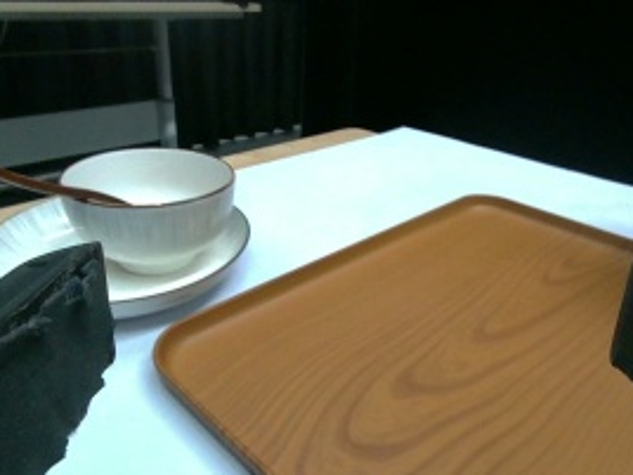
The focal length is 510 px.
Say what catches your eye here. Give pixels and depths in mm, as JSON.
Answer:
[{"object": "tray", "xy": [475, 362], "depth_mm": 297}]

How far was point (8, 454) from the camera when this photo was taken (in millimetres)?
62

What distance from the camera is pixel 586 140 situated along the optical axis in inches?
45.49

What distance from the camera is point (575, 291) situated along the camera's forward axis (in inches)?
14.69

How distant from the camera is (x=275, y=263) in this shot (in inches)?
15.56

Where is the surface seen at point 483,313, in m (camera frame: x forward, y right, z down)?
(0.343, 0.111, 0.051)

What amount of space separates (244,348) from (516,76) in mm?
1219

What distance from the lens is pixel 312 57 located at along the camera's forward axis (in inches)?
66.85

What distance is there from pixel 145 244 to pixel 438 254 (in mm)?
228

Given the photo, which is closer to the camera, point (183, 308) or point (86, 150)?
point (183, 308)

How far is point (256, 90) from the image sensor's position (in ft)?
9.01

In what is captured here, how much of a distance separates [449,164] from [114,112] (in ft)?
4.93

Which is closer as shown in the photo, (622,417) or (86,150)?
(622,417)

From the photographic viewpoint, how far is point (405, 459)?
0.764 feet

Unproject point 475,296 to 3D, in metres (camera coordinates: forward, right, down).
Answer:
(0.363, 0.113, 0.042)

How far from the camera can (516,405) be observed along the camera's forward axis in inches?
10.52

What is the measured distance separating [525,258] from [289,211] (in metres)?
0.21

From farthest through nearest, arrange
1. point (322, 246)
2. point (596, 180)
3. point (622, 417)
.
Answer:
point (596, 180)
point (322, 246)
point (622, 417)
